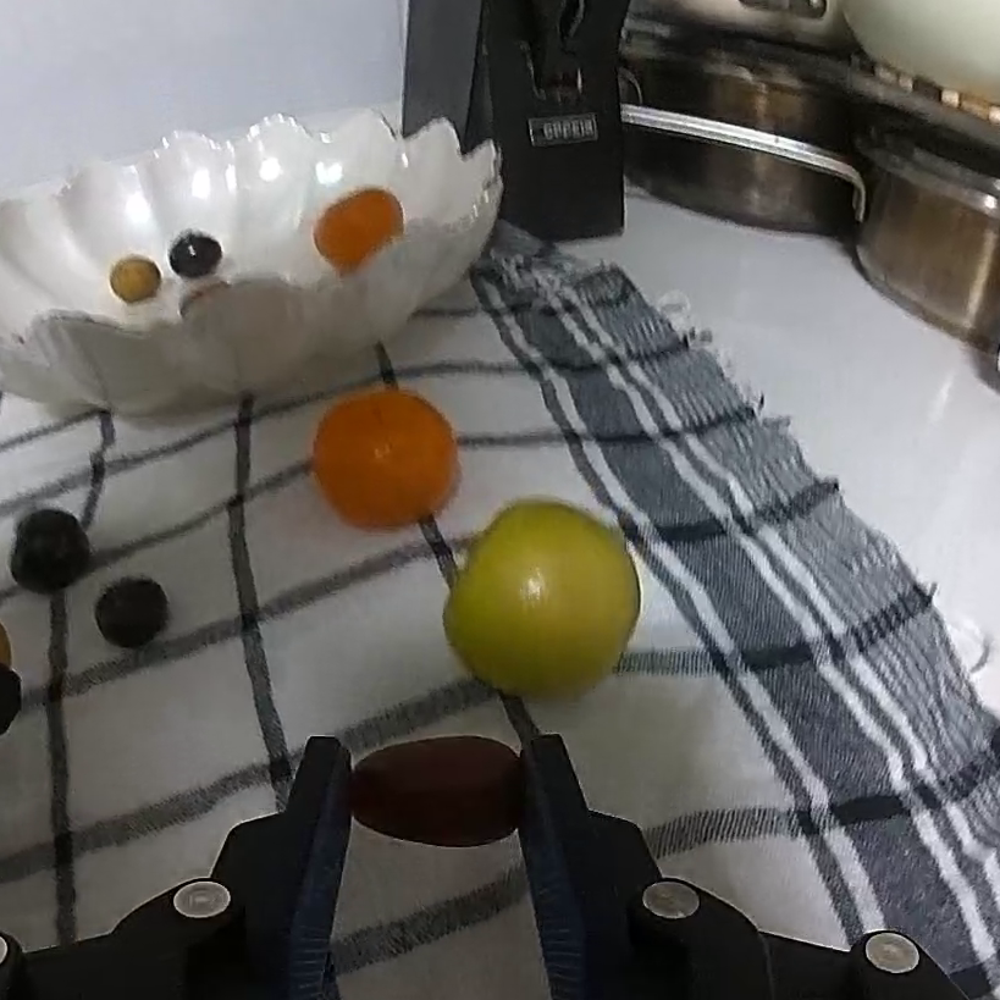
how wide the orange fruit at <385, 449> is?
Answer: roughly 4.5 cm
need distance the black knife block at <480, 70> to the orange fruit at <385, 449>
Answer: roughly 24.9 cm
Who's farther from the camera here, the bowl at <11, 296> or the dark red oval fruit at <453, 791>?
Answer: the bowl
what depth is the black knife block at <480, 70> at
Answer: roughly 33.2 cm
